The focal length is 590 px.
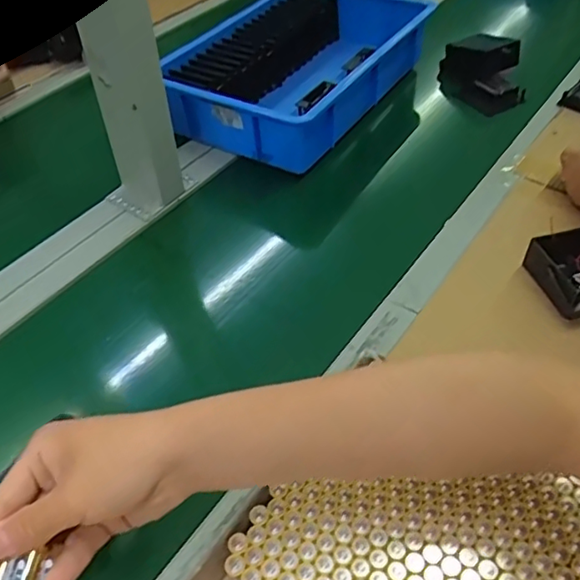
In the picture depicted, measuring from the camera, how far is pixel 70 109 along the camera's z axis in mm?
970

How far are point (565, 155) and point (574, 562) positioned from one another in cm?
48.1

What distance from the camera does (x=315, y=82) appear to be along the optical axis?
36.66 inches

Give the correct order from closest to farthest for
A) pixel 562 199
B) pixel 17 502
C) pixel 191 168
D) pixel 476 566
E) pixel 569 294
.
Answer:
pixel 17 502, pixel 476 566, pixel 569 294, pixel 562 199, pixel 191 168

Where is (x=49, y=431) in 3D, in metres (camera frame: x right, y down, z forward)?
(-0.147, 0.086, 0.360)

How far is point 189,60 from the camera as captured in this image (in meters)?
0.867

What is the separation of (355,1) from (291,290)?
0.513 m

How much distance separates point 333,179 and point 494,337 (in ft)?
1.068

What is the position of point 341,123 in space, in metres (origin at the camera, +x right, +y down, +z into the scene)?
(0.070, -0.224, 0.795)

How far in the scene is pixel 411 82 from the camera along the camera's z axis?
948 millimetres

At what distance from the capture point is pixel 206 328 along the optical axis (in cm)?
96.0

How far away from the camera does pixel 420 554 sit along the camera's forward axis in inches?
16.11

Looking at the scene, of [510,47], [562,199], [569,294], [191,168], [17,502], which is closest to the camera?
[17,502]

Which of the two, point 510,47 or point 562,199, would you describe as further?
point 510,47

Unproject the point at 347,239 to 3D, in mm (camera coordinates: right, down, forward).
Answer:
(84, -74, 862)

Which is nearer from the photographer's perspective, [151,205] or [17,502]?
[17,502]

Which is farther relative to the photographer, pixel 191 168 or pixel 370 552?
pixel 191 168

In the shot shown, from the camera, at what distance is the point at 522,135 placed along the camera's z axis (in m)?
0.803

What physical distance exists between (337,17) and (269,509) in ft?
2.769

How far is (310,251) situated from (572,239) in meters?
0.380

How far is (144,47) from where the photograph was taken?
623 millimetres

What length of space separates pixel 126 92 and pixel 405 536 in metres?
0.528

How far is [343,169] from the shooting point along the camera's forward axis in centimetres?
89.1
